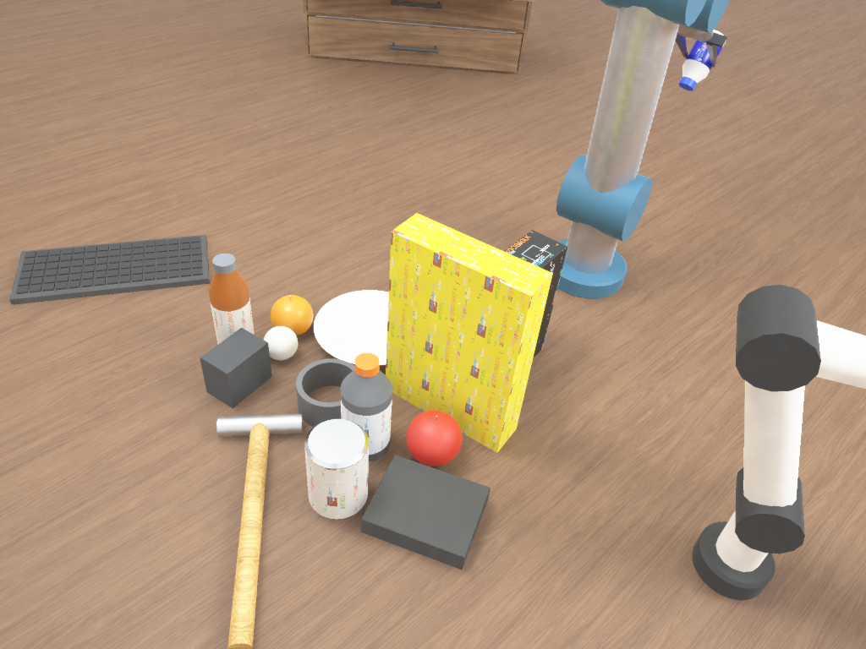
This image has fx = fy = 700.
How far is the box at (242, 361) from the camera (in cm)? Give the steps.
True size ≈ 11.0 cm
Endpoints: (206, 391), (266, 342)
Size in the image = sqrt((266 - 206)^2 + (391 - 342)^2) = 77 px
Distance = focal length * true size / size in the image = 700 * 11.0 / 77 = 100.0 cm
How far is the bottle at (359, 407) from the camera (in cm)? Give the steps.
True size ≈ 6.2 cm
Endpoints: (341, 407), (391, 407)
Size in the image = 391 - 341 = 50 px
Distance = focal length * true size / size in the image = 700 * 6.2 / 50 = 86.8 cm
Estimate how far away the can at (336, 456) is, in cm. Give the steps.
True size ≈ 12.5 cm
Endpoints: (336, 418), (336, 519)
Size in the image = 519 - 418 = 101 px
Distance = focal length * true size / size in the image = 700 * 12.5 / 101 = 86.6 cm
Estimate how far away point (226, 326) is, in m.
1.001
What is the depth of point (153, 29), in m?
2.009
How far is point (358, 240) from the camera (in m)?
1.309
